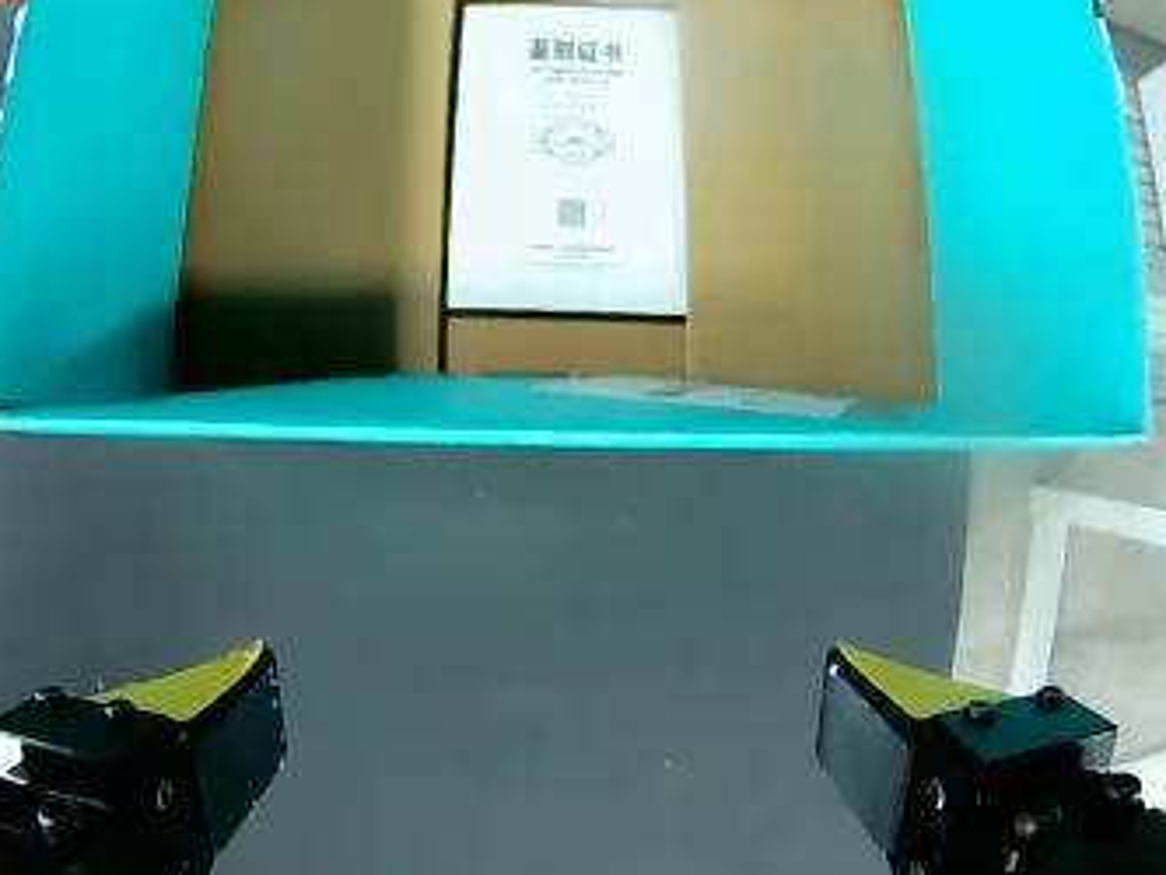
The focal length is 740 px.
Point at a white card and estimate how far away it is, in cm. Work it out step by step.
Position in the image: (565, 113)
Endpoints: (453, 159), (681, 159)
Size in pixels = 681 − 453 = 228 px
Actual size ≈ 11.1 cm
Distance from the camera = focal length × actual size ÷ size in pixels = 740 × 11.1 ÷ 228 = 36.0 cm
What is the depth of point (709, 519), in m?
0.353
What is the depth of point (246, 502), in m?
0.349
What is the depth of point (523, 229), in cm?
34.7
